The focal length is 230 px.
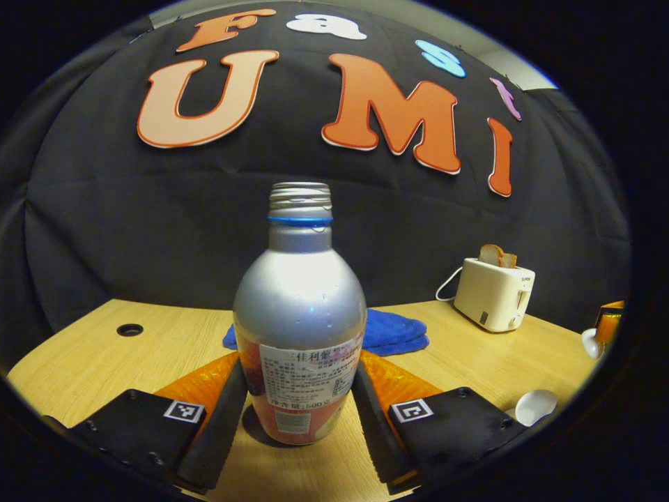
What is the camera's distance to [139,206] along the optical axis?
0.892 feet

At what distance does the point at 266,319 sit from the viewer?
74mm

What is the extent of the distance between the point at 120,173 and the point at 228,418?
45.0 centimetres

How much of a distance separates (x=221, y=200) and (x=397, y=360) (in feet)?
1.293

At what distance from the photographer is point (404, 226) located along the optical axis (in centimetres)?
43.8

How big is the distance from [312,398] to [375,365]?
0.130 feet

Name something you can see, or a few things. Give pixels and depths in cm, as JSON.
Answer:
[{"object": "upright bottle", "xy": [300, 314], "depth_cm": 7.3}]

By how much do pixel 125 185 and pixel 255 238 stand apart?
0.279m

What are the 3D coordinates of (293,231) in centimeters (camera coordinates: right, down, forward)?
(-1.5, -0.8, 8.1)

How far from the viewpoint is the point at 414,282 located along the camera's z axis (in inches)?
19.47

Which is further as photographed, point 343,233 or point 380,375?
point 343,233

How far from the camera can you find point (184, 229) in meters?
0.319

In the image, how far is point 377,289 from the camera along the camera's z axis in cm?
45.8

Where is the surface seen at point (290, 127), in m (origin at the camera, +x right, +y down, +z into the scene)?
(-0.063, -0.238, 0.321)

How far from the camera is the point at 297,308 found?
0.074 m

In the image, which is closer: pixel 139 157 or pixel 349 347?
pixel 349 347

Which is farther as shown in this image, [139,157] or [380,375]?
[139,157]

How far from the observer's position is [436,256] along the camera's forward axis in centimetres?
50.0
